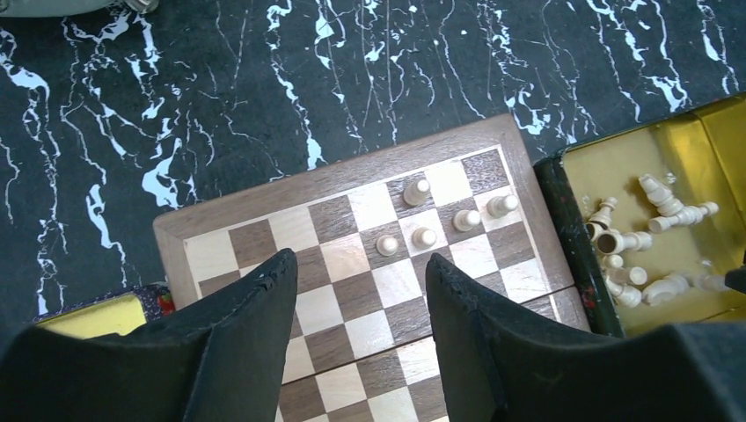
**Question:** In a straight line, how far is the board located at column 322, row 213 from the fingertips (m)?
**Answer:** 0.139 m

